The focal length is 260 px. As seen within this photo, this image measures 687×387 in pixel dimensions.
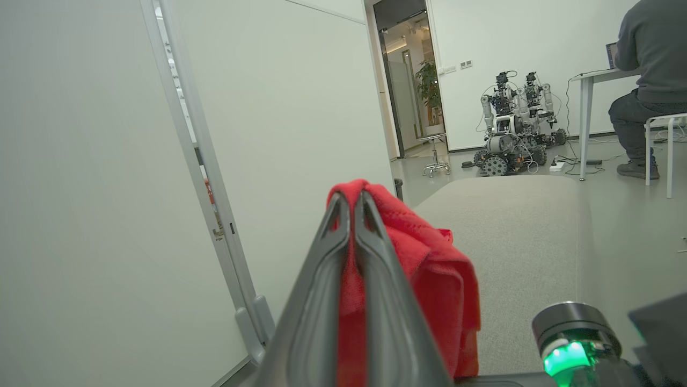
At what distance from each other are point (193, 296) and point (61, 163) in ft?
1.43

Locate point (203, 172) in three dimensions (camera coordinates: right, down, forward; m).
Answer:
(-0.402, -0.040, 0.745)

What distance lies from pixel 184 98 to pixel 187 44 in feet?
0.50

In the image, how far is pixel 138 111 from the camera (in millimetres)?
626

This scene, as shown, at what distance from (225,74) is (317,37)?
0.48m

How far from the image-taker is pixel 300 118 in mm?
1007

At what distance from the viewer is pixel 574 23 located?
2789mm

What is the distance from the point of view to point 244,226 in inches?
32.64

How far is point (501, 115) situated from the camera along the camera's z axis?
8.660ft

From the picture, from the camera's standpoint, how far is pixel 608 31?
2.63 metres

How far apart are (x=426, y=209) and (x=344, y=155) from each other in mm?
464

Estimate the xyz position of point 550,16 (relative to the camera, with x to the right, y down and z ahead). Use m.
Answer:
(2.392, -1.969, 2.899)

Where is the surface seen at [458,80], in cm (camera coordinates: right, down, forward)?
(162.1, -150.2, 368.7)

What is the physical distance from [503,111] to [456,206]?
231.8 centimetres

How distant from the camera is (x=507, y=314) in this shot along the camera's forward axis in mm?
412

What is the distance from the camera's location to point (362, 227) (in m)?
0.08

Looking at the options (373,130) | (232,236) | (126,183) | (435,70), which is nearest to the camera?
(126,183)

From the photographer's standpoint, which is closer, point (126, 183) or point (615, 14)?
point (126, 183)

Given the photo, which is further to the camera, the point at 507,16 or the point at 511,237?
the point at 507,16

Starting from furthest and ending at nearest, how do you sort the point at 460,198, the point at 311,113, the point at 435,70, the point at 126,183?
the point at 435,70 → the point at 311,113 → the point at 460,198 → the point at 126,183

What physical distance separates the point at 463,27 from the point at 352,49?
309.4 centimetres

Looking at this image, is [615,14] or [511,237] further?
[615,14]

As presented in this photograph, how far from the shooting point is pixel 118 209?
1.938 feet
